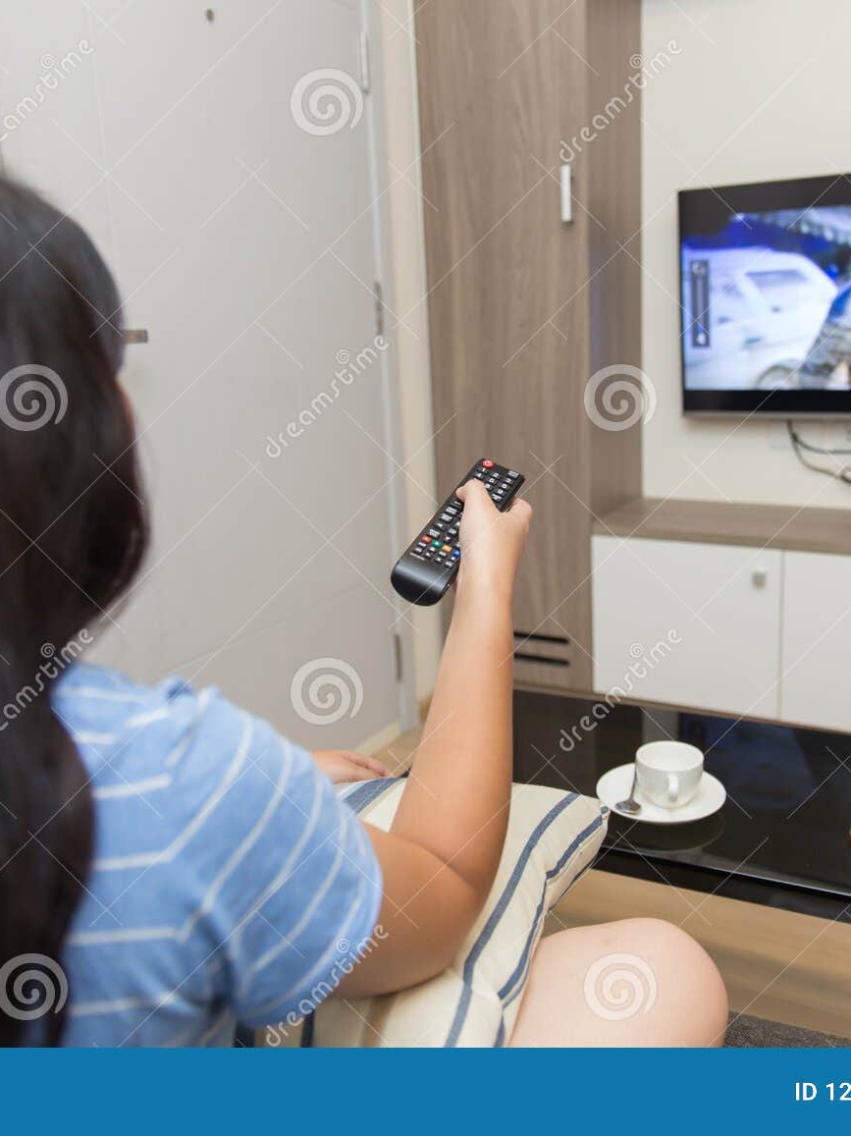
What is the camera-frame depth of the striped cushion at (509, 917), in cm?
79.9
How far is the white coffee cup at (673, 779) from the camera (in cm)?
141.4
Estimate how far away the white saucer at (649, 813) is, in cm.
143.9
